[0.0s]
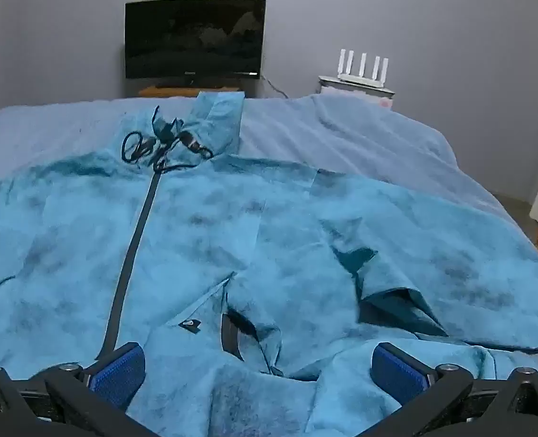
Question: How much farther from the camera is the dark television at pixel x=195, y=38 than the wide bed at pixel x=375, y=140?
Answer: Approx. 0.95 metres.

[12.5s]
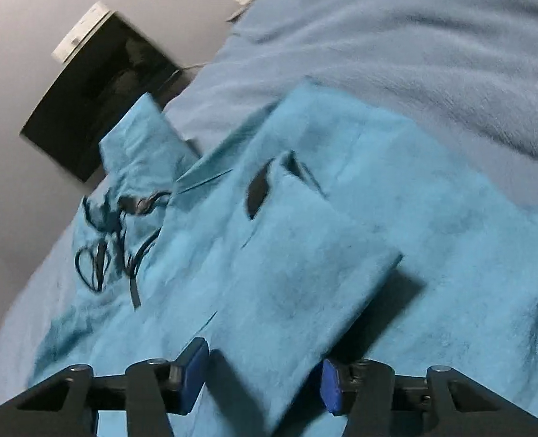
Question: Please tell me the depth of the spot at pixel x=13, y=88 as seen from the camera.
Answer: Approx. 1.52 metres.

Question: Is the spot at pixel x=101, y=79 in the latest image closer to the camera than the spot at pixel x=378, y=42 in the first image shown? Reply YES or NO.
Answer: YES.

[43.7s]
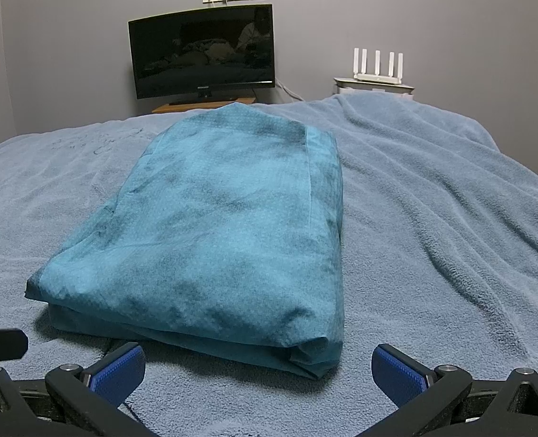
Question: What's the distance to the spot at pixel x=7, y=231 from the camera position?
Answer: Approx. 0.42 metres.

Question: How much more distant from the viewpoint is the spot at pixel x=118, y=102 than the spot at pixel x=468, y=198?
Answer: Approx. 1.52 metres.

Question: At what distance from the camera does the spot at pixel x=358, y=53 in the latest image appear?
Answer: Approx. 1.85 metres.

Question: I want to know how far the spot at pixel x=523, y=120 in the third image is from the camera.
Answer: Approx. 1.94 metres.

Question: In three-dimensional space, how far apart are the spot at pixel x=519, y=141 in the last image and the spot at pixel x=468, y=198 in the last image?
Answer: Approx. 2.21 metres.

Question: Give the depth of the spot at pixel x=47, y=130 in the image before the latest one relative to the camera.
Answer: Approx. 1.53 metres.

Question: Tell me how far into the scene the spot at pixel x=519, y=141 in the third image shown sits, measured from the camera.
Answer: Approx. 1.99 metres.

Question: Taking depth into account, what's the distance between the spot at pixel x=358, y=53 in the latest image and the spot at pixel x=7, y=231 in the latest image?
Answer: Approx. 1.95 metres.

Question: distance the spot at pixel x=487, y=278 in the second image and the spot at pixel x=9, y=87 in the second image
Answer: Approx. 2.23 metres.

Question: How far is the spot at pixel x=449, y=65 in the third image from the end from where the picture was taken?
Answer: Approx. 1.91 metres.

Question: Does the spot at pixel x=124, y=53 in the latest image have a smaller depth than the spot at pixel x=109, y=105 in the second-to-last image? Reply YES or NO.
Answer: NO.

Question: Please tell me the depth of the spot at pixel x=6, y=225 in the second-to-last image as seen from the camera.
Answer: Approx. 1.85 metres.

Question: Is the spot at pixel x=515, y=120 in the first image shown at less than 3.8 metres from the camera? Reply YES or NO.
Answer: YES.

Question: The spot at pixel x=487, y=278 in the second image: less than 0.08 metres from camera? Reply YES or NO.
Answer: NO.

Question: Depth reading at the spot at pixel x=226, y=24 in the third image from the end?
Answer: Approx. 1.74 metres.

